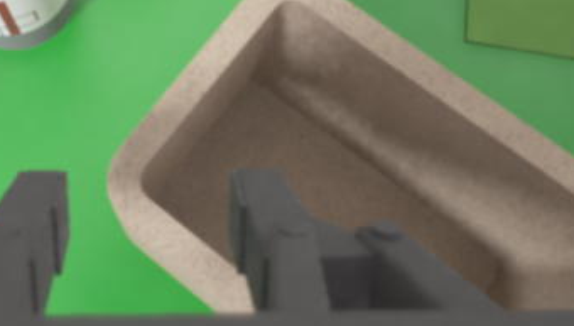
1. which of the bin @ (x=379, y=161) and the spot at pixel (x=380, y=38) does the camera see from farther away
It's the bin @ (x=379, y=161).
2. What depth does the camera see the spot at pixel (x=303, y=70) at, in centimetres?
Close to 21.1 cm.
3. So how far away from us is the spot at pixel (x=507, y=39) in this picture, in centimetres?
About 26.7 cm.
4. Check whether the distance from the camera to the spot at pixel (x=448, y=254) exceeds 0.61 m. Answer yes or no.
no
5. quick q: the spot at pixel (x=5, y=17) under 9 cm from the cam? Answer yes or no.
no
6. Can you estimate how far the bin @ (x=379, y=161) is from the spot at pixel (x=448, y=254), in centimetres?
About 4.0 cm, straight-line.
